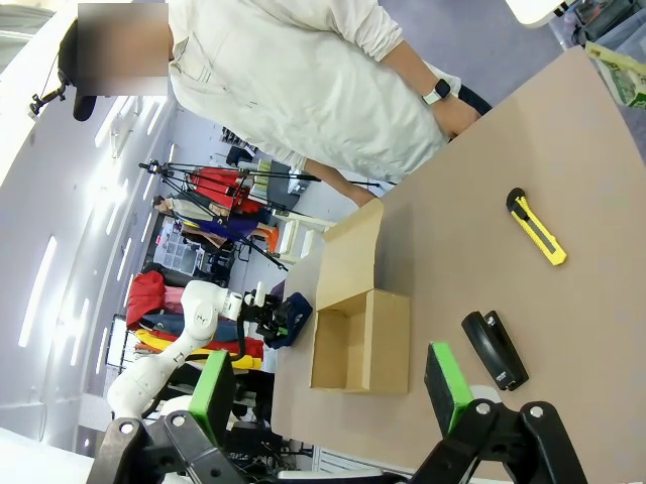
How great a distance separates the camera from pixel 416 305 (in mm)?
656

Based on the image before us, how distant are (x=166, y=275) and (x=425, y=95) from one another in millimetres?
2047

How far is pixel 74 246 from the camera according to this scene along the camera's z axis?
3.722 meters

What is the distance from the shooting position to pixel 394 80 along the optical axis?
27.07 inches

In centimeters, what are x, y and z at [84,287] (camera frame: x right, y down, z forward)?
(-347.5, 55.1, 449.6)

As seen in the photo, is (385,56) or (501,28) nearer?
(385,56)

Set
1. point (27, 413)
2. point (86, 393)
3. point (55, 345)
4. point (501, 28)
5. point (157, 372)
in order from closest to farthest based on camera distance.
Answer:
point (157, 372), point (501, 28), point (27, 413), point (55, 345), point (86, 393)

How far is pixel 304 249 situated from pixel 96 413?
17.438 ft

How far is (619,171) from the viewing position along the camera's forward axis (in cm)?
33.6

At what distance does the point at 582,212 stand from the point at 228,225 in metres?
4.533

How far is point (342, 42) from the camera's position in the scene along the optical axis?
640 millimetres

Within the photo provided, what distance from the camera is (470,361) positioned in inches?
19.77

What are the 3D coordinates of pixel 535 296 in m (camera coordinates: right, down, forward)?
(0.282, 0.063, 0.428)

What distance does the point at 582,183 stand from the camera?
0.388m

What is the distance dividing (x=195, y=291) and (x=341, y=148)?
1.930 ft

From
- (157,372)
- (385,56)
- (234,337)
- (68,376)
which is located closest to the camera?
(385,56)

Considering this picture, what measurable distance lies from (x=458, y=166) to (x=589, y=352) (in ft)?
1.337

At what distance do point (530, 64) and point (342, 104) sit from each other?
1284 millimetres

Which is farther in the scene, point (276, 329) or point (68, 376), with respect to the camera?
point (68, 376)

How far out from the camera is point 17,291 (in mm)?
2313

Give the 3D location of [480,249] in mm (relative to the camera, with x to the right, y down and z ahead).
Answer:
(248, -1, 542)

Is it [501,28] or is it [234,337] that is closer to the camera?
[501,28]

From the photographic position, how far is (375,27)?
0.591 metres
